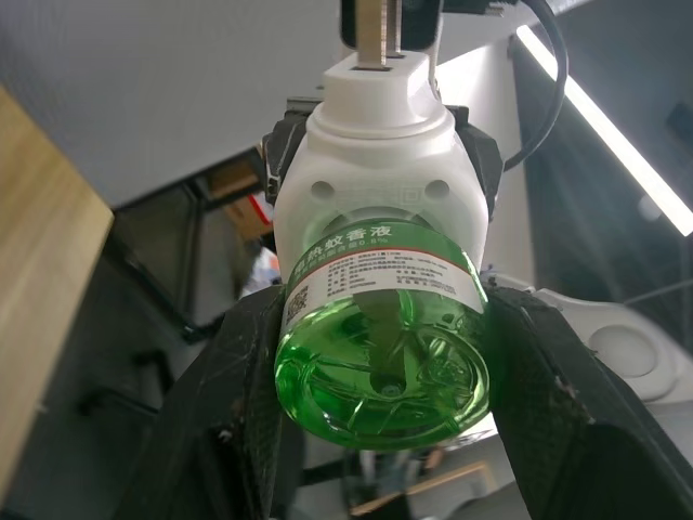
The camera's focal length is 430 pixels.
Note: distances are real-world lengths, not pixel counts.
Point x=21, y=381 lies at a distance from point x=11, y=204 of about 143 mm.
Of point x=11, y=372 and point x=29, y=167, nearest the camera position is point x=11, y=372.
Point x=47, y=168 lies at roughly 394 mm from the camera.
From the camera's viewpoint, the closer of point x=21, y=381 and point x=417, y=27 is point x=417, y=27.
